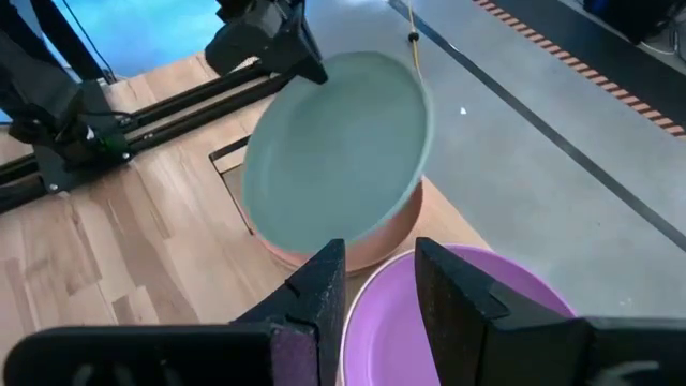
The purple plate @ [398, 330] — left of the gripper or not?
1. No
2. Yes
1. No

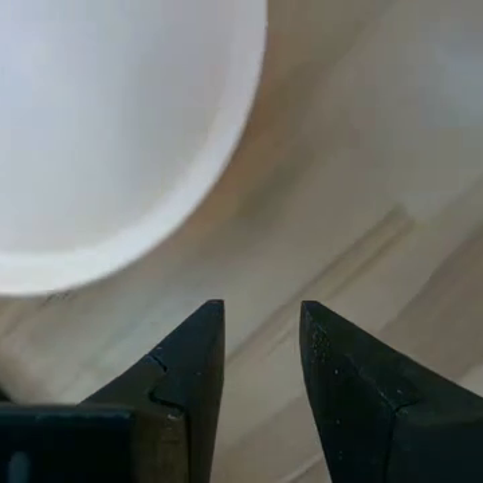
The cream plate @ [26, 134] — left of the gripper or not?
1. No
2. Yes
2. Yes

